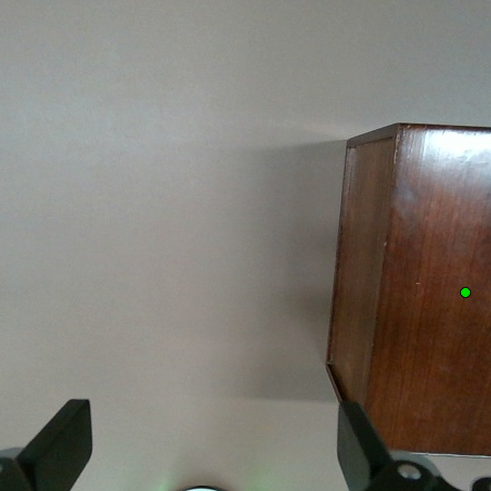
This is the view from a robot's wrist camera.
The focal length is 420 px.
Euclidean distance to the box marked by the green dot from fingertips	34.5 cm
